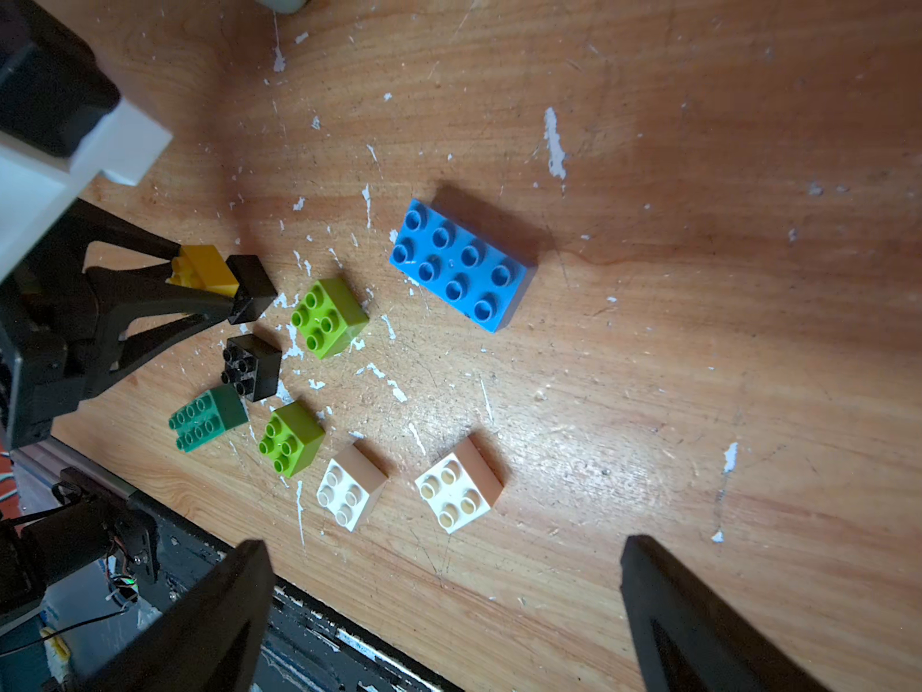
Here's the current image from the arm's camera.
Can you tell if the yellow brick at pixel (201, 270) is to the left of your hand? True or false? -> true
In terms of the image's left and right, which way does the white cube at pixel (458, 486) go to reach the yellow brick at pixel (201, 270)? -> left
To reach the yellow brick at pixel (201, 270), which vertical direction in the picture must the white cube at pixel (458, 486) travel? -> up
